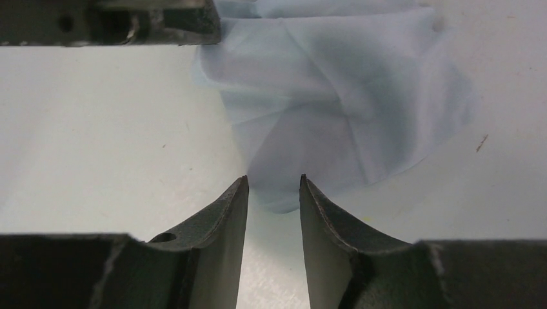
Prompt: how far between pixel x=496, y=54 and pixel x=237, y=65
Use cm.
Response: 13.8

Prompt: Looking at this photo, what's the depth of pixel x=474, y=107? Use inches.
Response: 5.8

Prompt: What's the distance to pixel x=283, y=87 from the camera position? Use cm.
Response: 14.5

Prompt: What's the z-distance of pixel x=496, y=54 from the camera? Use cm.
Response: 14.6

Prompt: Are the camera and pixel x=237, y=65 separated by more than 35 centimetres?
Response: No

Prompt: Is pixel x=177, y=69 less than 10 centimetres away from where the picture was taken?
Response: No

